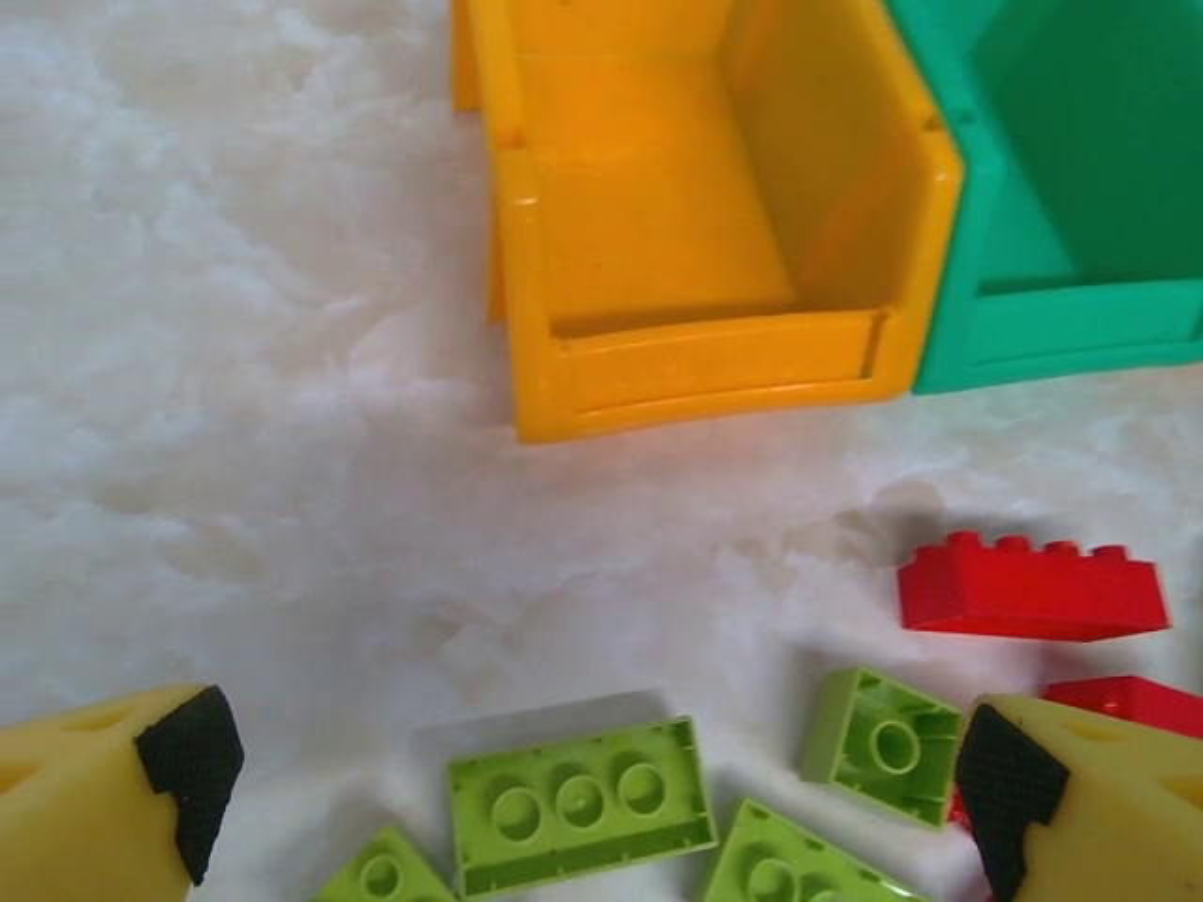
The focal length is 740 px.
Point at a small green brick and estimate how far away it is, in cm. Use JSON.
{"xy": [884, 737], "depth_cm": 19.6}
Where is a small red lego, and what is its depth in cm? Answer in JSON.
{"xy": [1017, 590], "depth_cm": 20.2}
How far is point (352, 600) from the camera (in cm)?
20.4
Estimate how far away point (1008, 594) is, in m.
0.201
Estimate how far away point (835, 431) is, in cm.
24.8
